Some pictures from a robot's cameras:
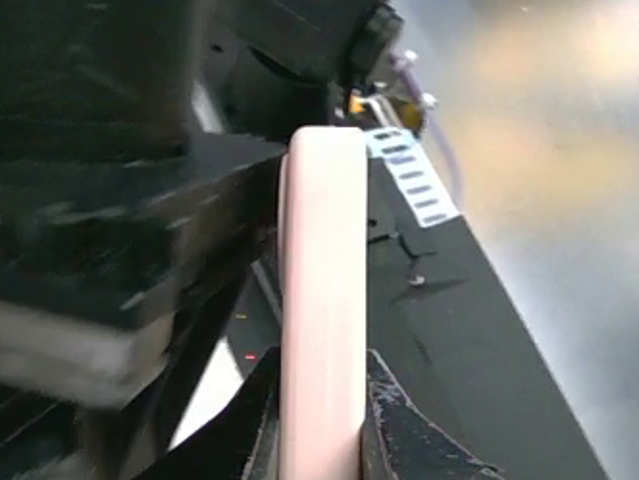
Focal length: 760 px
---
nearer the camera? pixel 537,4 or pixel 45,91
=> Pixel 45,91 is the nearer one.
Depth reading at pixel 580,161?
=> About 52.0 cm from the camera.
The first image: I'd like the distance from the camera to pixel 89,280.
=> Roughly 7.0 cm.
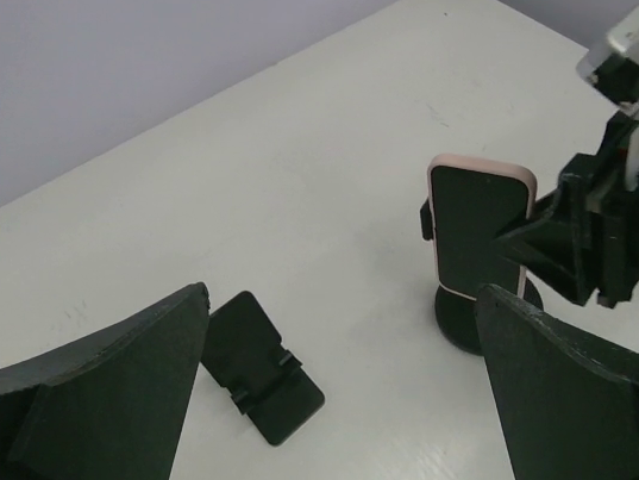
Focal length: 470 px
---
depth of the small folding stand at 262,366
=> Its depth is about 43.2 cm.
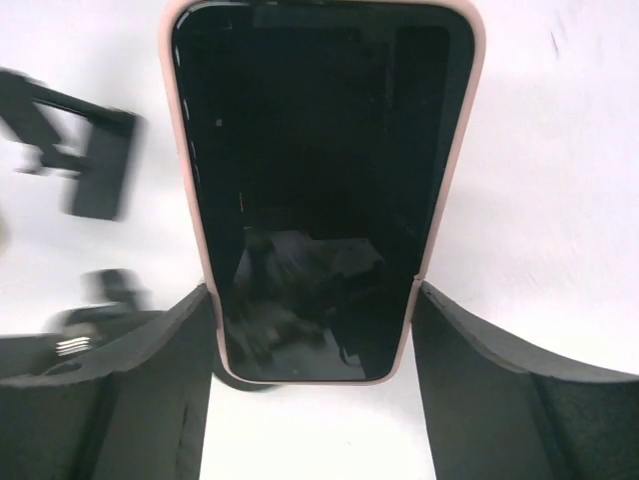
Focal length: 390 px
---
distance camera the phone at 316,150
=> 10.0 cm.
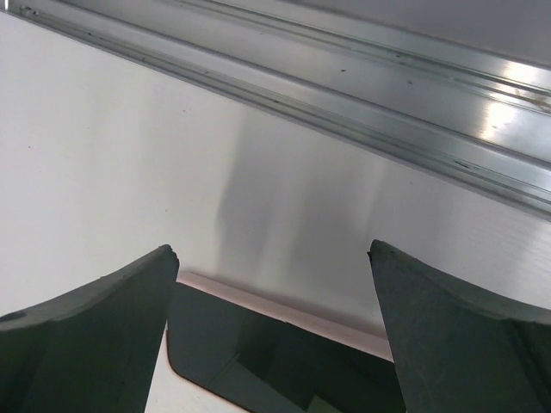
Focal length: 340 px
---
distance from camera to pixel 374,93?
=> Depth: 14.8 cm.
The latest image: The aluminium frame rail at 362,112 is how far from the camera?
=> Its depth is about 15.3 cm.
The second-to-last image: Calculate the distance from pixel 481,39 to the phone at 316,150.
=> Close to 4.5 cm.
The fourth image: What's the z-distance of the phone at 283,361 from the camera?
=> The phone at 283,361 sits about 18.0 cm away.
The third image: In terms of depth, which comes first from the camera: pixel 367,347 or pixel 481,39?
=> Pixel 481,39 is closer.
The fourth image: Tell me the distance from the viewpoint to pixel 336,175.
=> The camera is 15.5 cm from pixel 336,175.
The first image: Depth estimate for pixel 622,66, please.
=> I'd estimate 58.2 cm.
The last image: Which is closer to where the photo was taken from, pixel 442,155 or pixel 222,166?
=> Pixel 442,155 is nearer.
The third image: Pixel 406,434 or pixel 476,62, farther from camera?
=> Pixel 406,434, by depth.
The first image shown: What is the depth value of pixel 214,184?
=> Approximately 10.0 cm.
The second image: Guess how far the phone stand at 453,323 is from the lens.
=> Approximately 48.2 cm.
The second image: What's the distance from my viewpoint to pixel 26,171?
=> Roughly 65.4 cm from the viewpoint.
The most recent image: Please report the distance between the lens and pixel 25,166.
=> It's roughly 26.1 cm from the lens.
